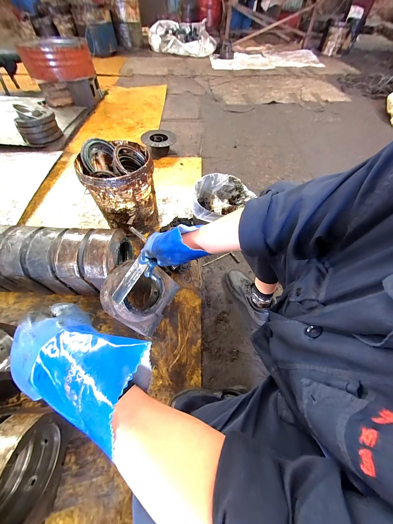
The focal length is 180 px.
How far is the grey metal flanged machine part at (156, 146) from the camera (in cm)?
150.3
